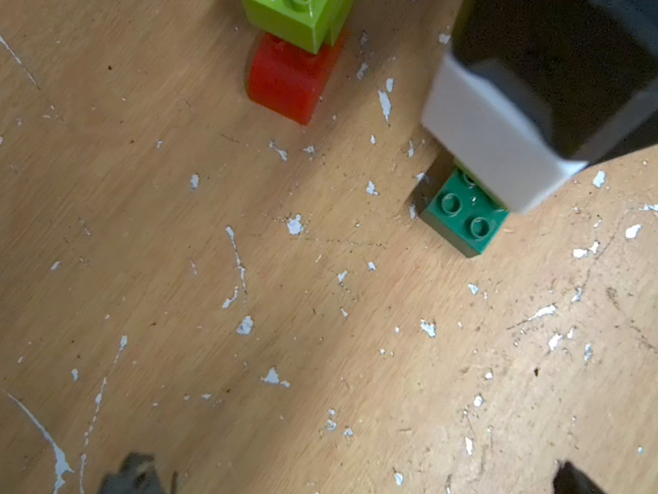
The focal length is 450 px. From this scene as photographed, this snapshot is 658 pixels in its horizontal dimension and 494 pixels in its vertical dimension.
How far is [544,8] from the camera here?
0.061 meters

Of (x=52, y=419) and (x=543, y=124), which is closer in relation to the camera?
(x=543, y=124)

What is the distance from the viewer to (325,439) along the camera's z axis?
0.688ft

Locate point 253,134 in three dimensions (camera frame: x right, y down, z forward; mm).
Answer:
(-37, -52, 223)

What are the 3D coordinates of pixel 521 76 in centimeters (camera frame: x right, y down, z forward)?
(3.2, -2.6, 7.2)

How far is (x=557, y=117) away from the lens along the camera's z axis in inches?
2.81

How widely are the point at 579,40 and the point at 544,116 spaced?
14mm

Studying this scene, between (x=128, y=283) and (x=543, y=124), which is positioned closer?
(x=543, y=124)

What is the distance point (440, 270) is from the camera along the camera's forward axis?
0.217m

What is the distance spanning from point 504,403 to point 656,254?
0.344ft

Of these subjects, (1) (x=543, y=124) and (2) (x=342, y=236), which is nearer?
(1) (x=543, y=124)

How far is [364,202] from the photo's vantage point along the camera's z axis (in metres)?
0.220

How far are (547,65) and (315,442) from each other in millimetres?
185

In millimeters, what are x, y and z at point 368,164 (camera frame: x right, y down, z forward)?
(20, -38, 222)

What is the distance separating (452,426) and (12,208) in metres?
0.231

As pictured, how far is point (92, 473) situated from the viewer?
0.686 ft

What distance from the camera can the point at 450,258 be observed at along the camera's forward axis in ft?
0.713

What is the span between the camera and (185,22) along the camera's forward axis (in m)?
0.229

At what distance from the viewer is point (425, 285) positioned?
21.6cm

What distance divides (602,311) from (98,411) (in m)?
0.244

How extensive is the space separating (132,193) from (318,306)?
10.4cm
